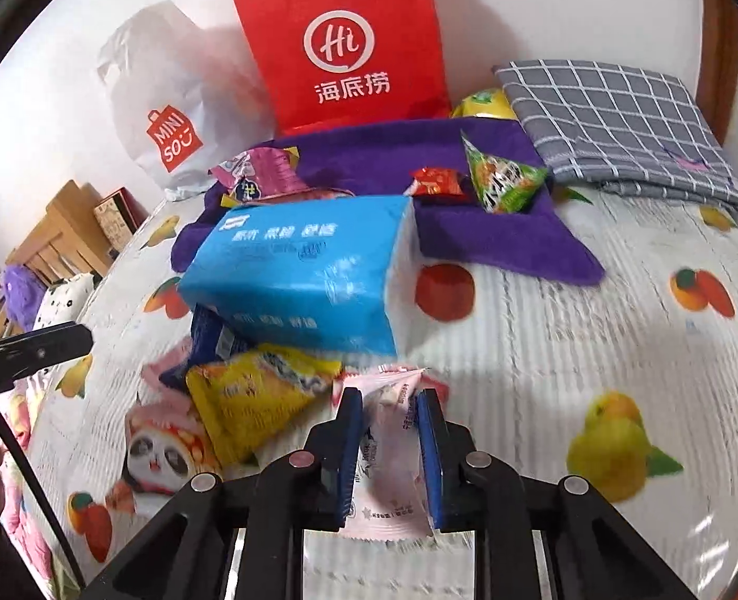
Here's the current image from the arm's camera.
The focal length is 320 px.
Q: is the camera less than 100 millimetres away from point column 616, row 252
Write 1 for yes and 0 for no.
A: 0
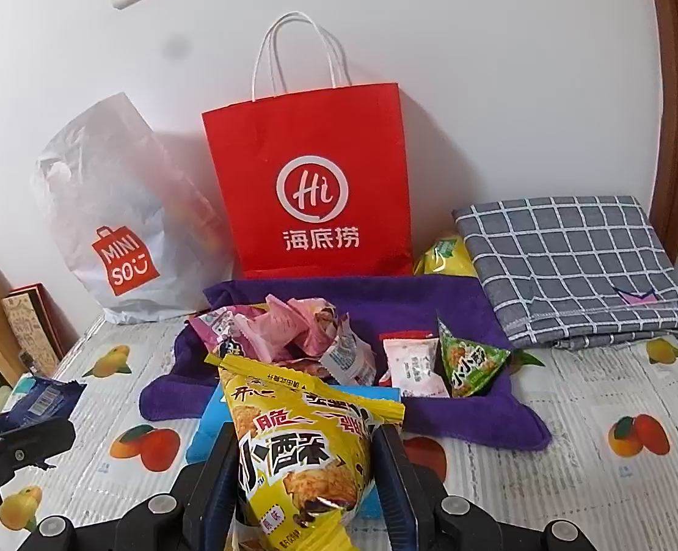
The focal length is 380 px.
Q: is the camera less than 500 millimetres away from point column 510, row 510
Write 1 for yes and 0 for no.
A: 1
